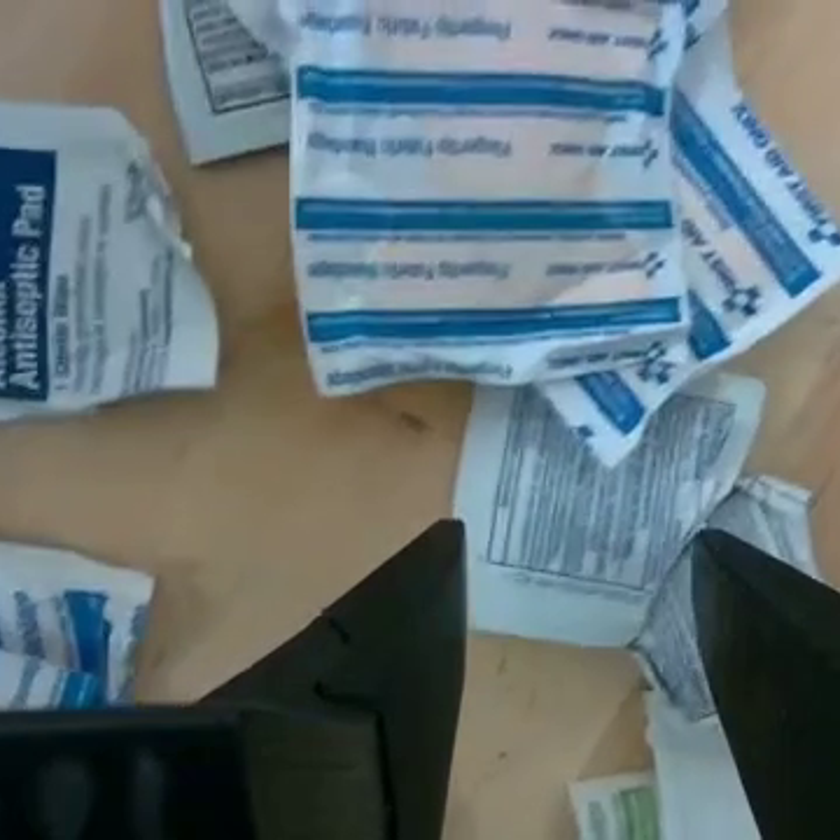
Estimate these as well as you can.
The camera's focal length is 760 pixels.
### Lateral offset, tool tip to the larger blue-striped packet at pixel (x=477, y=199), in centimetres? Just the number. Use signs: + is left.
1.7

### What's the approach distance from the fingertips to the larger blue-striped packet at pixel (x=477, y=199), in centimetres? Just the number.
2.1

